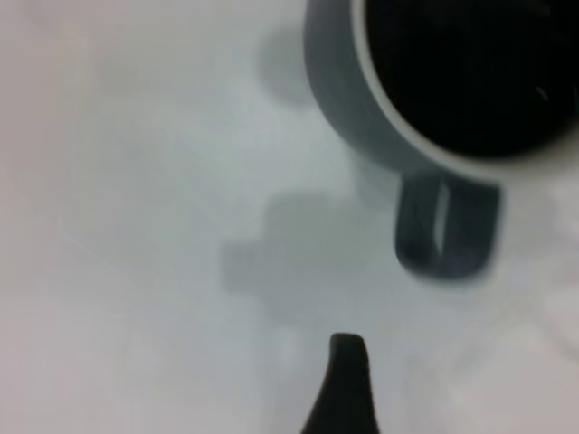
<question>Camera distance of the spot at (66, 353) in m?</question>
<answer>0.250 m.</answer>
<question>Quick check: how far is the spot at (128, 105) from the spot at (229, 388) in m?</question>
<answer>0.135 m.</answer>
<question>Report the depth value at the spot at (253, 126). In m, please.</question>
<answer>0.228 m.</answer>
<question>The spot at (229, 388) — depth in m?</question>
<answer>0.258 m.</answer>
